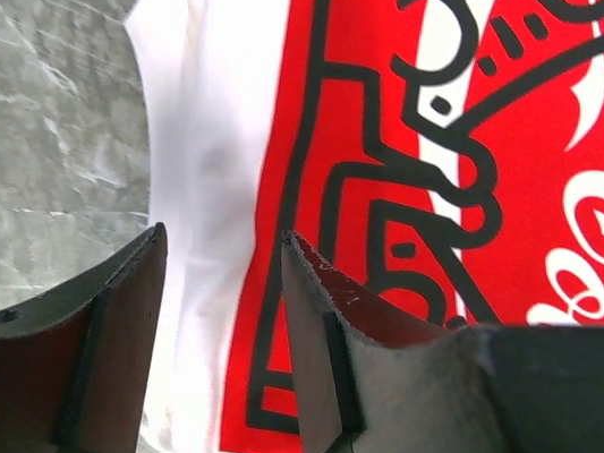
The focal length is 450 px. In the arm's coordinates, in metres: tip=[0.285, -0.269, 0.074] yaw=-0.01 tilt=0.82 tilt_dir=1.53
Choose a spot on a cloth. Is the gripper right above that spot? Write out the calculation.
Cloth: at (376, 83)
Spot straight below the gripper: (225, 224)
Offset right in the picture ≈ 0.060 m
Offset up in the picture ≈ 0.059 m
Picture right, in the arm's axes = (cos(yaw), sin(yaw)) = (cos(-0.01), sin(-0.01)) = (1.000, -0.010)
Picture up, in the arm's axes = (-sin(yaw), cos(yaw)) = (0.010, 1.000)
Move = offset right × picture right + offset up × picture up = 0.060 × (1.000, -0.010) + 0.059 × (0.010, 1.000) = (0.061, 0.058) m
Target = tip + move = (0.285, -0.269) + (0.061, 0.058) = (0.346, -0.211) m
Length of the move = √(0.061² + 0.058²) = 0.084 m
Lined up (within 0.02 m)? 0.084 ≥ 0.02, so no
